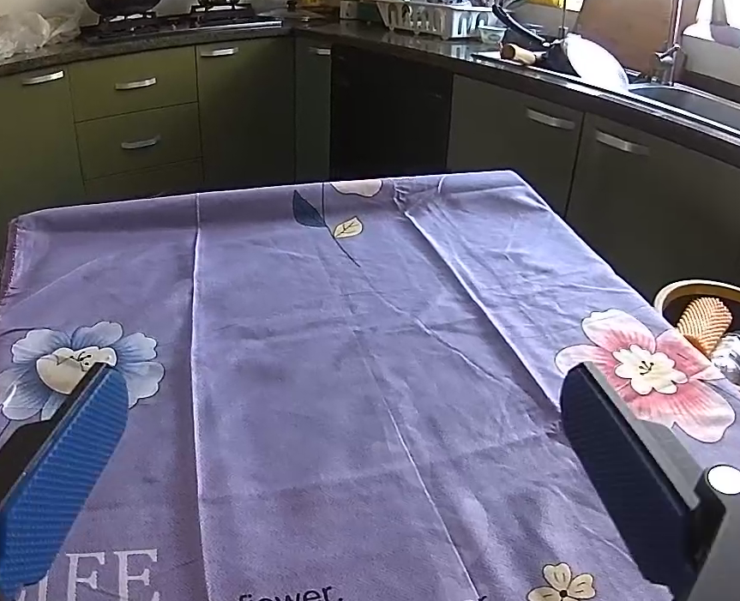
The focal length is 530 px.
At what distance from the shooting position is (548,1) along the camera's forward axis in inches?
58.95

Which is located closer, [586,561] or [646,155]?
[586,561]

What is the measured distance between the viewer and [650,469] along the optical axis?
76 mm

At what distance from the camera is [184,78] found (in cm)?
171.5

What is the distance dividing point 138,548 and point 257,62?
192.6 cm

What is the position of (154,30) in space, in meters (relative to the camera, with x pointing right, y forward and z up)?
(-0.806, 1.664, 0.990)

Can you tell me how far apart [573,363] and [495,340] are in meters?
0.070

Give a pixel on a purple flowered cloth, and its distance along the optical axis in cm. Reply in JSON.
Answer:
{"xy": [331, 391], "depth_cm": 38.2}

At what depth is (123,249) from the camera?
527 millimetres

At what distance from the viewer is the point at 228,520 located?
0.285 metres

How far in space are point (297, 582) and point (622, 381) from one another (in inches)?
11.45

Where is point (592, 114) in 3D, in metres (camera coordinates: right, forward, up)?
(0.469, 0.982, 0.372)

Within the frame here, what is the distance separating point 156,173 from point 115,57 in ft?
1.544

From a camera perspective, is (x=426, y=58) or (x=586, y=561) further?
(x=426, y=58)

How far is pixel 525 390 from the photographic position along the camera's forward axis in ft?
1.273

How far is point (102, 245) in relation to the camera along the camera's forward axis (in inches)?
20.88

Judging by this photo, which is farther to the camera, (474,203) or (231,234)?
(474,203)

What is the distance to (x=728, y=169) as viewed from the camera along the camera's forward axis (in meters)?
0.771
